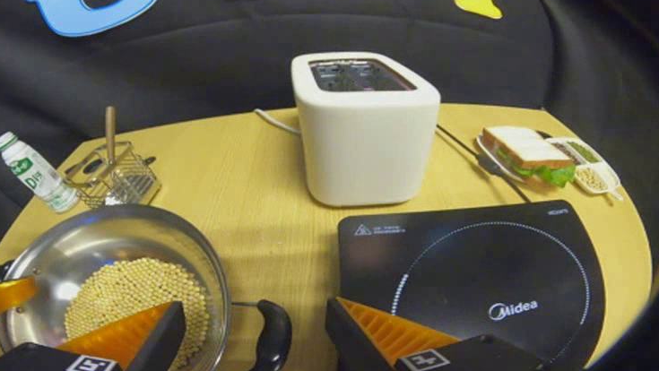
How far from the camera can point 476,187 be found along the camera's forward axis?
32.7 centimetres

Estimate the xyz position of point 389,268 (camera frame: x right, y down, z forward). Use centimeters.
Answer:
(5.2, 7.2, 20.6)

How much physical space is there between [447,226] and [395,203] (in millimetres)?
87

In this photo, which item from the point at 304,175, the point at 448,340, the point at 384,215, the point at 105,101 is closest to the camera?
the point at 448,340

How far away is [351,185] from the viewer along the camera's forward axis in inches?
11.01

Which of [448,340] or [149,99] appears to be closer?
[448,340]

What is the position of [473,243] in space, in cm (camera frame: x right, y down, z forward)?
(14.2, 5.3, 21.8)

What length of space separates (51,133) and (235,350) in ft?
2.660

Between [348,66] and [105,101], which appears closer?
[348,66]

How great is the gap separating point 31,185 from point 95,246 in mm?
200

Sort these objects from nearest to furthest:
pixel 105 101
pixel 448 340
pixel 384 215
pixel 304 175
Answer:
pixel 448 340 → pixel 384 215 → pixel 304 175 → pixel 105 101

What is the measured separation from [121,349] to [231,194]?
283 mm

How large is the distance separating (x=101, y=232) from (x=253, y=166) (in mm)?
229

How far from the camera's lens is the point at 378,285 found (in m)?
0.194

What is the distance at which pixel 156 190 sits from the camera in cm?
32.7

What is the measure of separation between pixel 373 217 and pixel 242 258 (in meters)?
0.141

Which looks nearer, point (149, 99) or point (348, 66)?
point (348, 66)

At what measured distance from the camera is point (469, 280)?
18.9 centimetres

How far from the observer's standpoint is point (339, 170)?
26.5cm

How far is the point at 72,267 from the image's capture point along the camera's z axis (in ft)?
0.563

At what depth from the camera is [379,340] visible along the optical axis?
96 millimetres

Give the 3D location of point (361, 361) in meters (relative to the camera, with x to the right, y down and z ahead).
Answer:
(0.021, 0.082, 0.091)

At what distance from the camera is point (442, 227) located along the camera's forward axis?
9.22 inches
